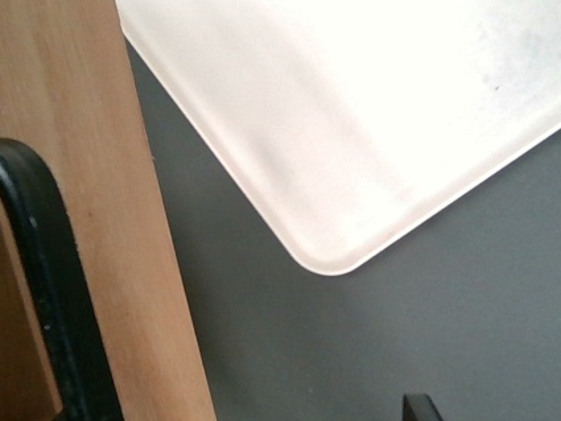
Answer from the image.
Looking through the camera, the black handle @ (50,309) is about 111 mm away.
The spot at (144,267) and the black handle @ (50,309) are 89 mm apart.
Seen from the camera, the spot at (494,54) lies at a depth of 320 mm.
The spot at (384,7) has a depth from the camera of 334 mm.
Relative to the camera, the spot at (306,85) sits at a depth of 360 mm.
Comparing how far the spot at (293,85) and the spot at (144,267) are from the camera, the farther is the spot at (293,85).
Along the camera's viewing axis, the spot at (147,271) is 202 mm out.
